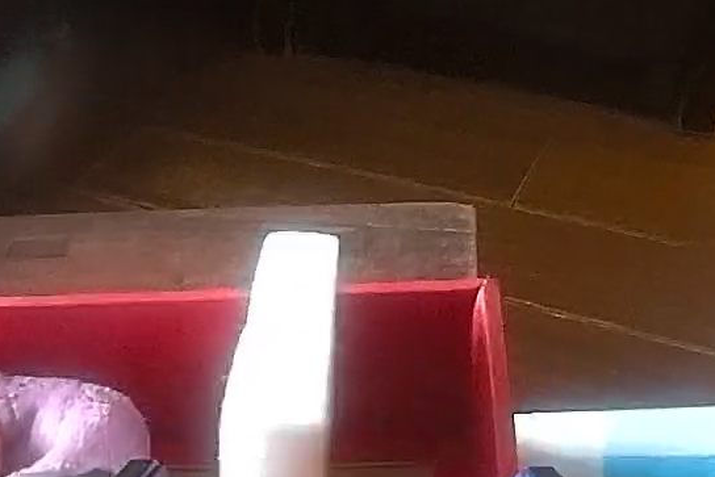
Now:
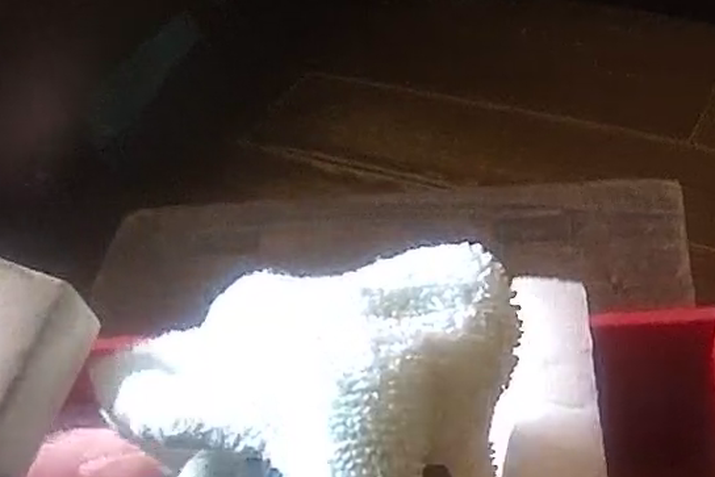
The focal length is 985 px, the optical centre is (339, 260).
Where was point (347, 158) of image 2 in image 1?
[175, 208]
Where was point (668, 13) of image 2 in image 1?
[498, 83]
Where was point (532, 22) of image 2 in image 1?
[366, 88]
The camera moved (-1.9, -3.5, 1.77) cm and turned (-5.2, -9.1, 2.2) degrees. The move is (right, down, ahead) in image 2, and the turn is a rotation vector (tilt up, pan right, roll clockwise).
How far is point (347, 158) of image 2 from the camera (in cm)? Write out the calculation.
In image 1: (175, 208)
Lens distortion: small
Without the rotation = (175, 208) rotated by (5.2, 9.1, -2.2) degrees = (329, 122)
Disparity in y = 122 − 158 = -36 px
Pixels from centre = 122 − 260 = -138 px
Depth = (focal length × move down − pixels from centre × move ahead) / disparity = (985 × (-3.5) − (-138) × 1.77) / (-36) = (-3447.5 − (-244.26)) / (-36) = -3203.24 / (-36) = 89.0 cm
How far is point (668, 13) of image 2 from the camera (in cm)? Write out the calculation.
In image 1: (498, 83)
Lens distortion: too large to triangulate
Depth by eye ≈ 93.3 cm
